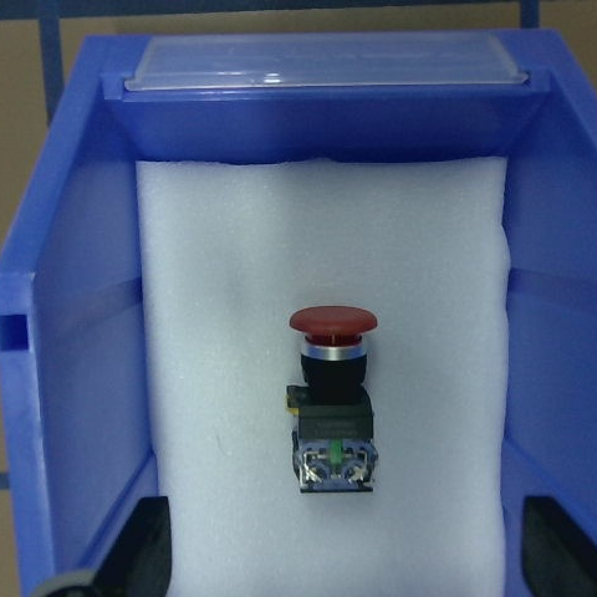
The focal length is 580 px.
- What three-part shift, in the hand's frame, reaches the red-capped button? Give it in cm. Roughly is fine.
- About 0 cm to the left, 4 cm up and 9 cm forward.
